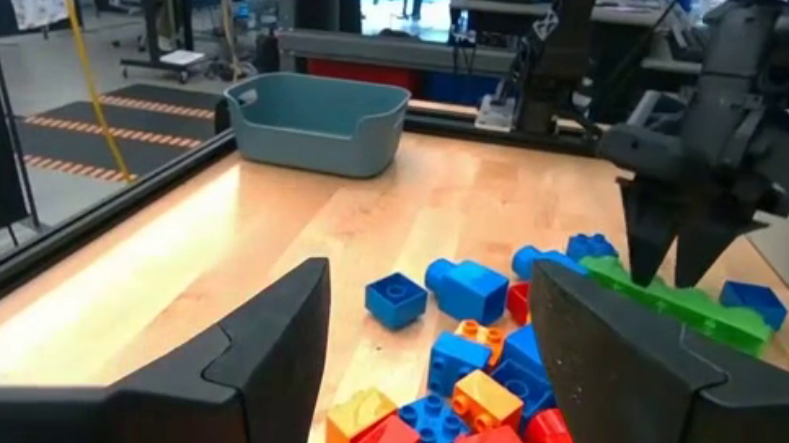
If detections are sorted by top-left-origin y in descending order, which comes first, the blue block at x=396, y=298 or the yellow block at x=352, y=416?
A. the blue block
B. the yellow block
B.
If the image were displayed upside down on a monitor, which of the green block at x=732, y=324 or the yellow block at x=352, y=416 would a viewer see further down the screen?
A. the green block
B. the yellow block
A.
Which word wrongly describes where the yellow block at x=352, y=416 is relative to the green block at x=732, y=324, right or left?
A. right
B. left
A.
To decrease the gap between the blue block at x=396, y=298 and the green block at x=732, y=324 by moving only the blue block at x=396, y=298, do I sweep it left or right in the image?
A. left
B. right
B.
